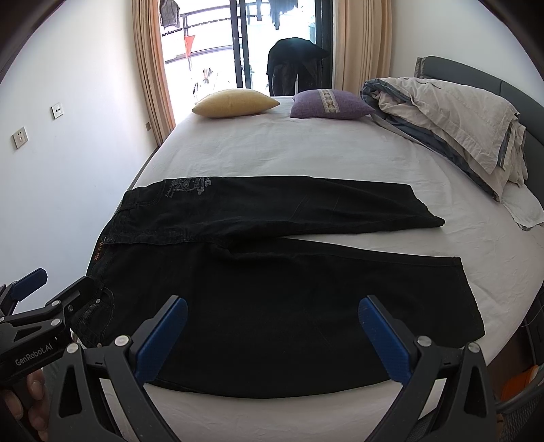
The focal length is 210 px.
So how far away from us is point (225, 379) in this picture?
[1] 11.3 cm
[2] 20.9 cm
2
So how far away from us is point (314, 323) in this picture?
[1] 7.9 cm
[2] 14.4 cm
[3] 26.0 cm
3
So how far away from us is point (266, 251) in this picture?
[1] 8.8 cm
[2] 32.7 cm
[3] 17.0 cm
2
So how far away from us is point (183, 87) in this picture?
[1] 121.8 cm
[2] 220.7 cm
2
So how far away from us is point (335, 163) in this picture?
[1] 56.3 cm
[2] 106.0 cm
1
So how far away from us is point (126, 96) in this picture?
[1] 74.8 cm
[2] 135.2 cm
2
